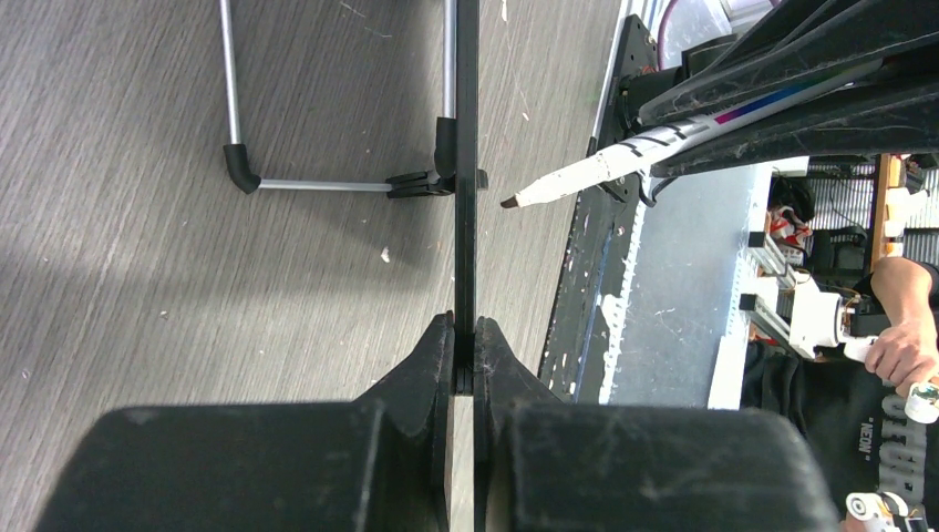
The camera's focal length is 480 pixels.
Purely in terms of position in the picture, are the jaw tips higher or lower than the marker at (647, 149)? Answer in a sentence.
The jaw tips are lower in the picture.
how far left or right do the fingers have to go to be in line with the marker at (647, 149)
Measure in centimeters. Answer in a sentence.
For the fingers to line up with the marker at (647, 149), the hand should shift 5.6 centimeters right.
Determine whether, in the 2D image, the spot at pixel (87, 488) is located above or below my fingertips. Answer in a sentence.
In the 2D image, the spot at pixel (87, 488) is below the fingertips.
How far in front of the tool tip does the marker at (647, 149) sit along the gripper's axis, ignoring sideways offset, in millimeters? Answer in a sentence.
To be level with the marker at (647, 149), the gripper must still advance 38 millimeters.
